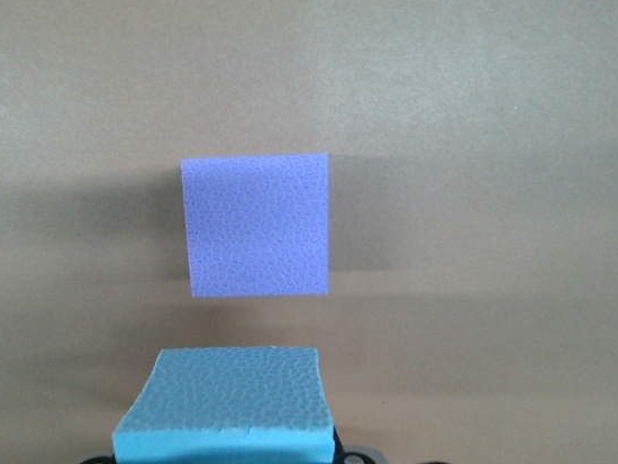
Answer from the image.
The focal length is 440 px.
Under the convention that brightness falls off with distance from the lens in a depth image, which object shows up more brightly, the blue block near 224,445 or the purple block near 256,209?
the blue block

Switching sharp focus from the blue block near 224,445 to the purple block near 256,209, should the focus distance move farther or nearer?
farther

Scanning this photo from top to bottom, which do you reach first, the blue block near 224,445 or the purple block near 256,209?
the purple block

